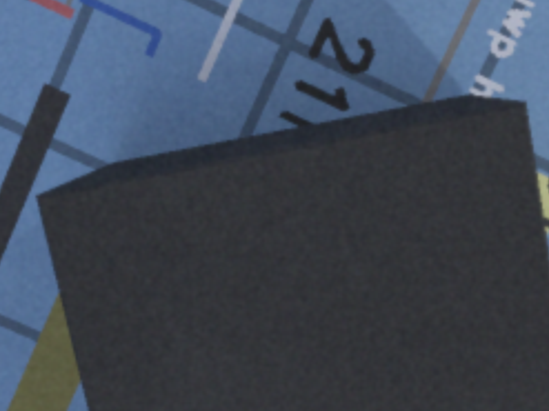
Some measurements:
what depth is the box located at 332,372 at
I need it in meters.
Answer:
0.166 meters
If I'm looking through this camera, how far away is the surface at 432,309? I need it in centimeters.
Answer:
16.3 centimeters
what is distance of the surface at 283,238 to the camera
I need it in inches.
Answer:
6.4 inches
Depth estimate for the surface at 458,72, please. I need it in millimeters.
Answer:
219 millimeters
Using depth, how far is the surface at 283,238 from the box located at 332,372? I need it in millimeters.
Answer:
27 millimeters
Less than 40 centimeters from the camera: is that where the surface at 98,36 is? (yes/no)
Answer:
yes
